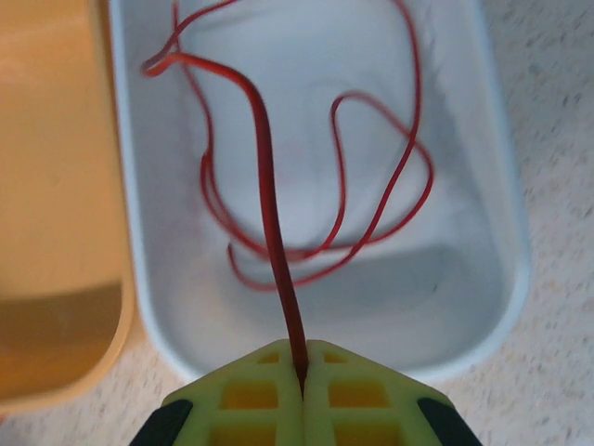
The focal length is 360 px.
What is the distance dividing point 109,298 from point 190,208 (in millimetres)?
79

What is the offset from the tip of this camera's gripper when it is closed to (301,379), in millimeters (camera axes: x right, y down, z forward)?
(-1, -5, -22)

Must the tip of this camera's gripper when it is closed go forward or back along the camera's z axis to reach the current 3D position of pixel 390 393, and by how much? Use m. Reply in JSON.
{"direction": "back", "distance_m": 0.027}

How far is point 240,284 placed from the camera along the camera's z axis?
0.215m

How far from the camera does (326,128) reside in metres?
0.217

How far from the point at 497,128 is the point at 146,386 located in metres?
0.233

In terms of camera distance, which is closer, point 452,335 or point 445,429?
point 445,429

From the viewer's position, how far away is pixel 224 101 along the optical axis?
0.741 feet

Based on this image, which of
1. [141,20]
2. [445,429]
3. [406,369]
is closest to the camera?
[445,429]

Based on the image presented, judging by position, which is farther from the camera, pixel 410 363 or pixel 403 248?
pixel 403 248

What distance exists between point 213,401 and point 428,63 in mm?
203

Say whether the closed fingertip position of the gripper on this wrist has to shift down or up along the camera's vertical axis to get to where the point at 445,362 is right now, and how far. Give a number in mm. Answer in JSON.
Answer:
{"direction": "down", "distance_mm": 18}

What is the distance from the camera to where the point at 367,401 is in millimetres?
73

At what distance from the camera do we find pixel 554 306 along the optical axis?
0.196m

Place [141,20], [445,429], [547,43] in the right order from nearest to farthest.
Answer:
[445,429]
[141,20]
[547,43]

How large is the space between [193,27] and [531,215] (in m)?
0.228

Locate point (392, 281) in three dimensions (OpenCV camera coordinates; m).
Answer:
(0.053, 0.031, 0.205)

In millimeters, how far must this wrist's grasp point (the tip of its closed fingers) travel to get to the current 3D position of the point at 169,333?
88

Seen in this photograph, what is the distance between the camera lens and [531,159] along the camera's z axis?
0.204 metres

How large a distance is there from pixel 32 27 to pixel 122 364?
0.745ft

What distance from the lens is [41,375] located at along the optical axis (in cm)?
19.3

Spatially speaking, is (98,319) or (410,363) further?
(98,319)

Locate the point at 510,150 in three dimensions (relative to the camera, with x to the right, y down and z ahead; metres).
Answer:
(0.084, -0.030, 0.143)

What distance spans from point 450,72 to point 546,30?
8.3 cm

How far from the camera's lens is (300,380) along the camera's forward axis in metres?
0.071

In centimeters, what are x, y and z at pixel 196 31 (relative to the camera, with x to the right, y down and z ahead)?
(-6.3, -12.1, 22.4)

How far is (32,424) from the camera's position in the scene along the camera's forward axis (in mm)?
228
